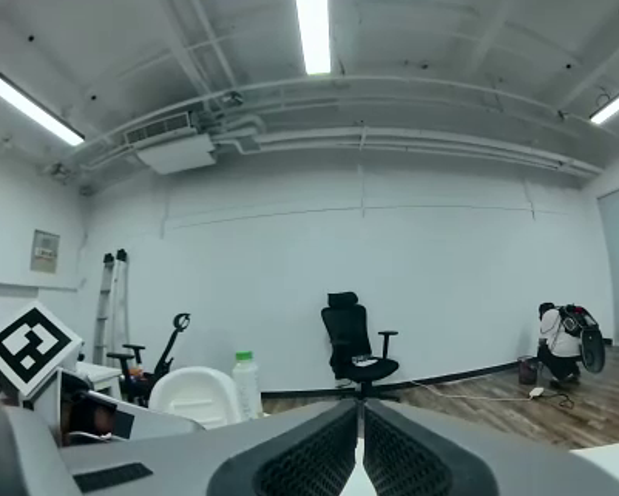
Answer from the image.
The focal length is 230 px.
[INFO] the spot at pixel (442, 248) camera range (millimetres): 2475
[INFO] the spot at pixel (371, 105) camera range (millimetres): 2703
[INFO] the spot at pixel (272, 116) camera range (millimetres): 2797
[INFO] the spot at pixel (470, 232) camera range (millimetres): 2469
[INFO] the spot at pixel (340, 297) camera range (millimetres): 2384
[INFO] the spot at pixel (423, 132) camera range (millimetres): 2233
